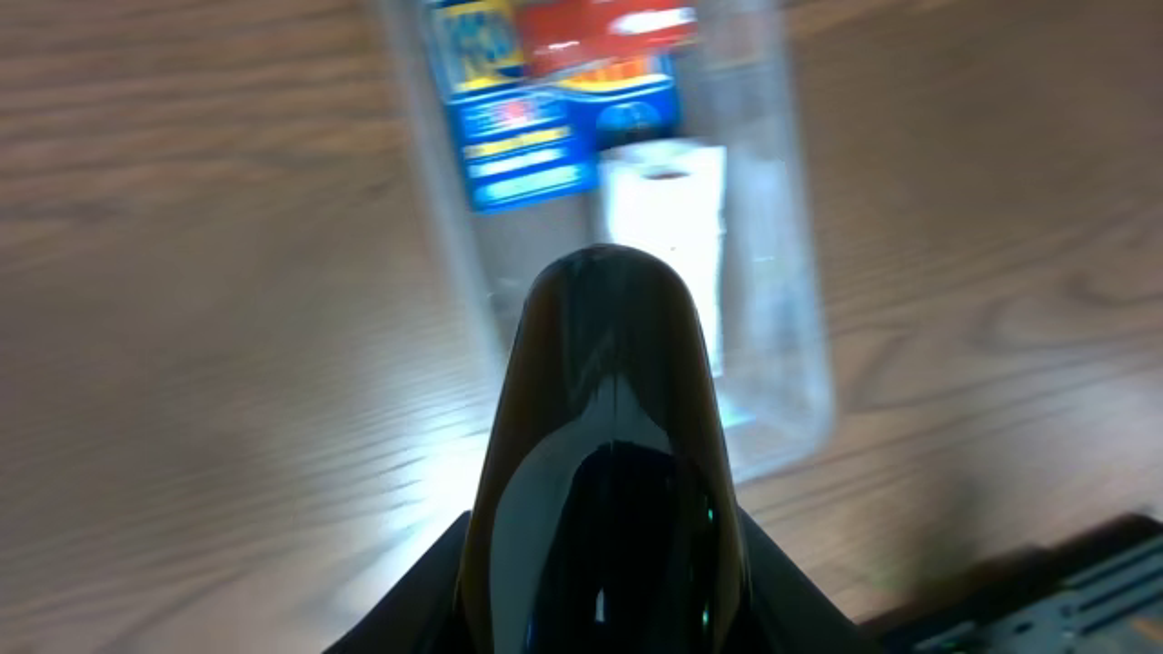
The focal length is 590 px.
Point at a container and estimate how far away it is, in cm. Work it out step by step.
Pixel: (736, 284)
Edges: (444, 257), (804, 208)
Span in the image = sqrt((804 - 444)^2 + (257 - 208)^2) = 363 px
Real span: about 20.0 cm
Depth = focal length * real span / span in the image = 590 * 20.0 / 363 = 32.5 cm
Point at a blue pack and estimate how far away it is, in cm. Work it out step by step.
Pixel: (531, 129)
Edges: (446, 109), (665, 57)
Span in the image = sqrt((665 - 446)^2 + (109 - 57)^2) = 225 px
Real span: about 10.2 cm
Depth = focal length * real span / span in the image = 590 * 10.2 / 225 = 26.7 cm
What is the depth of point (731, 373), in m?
0.342
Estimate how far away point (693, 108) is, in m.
0.310
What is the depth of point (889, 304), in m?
0.357
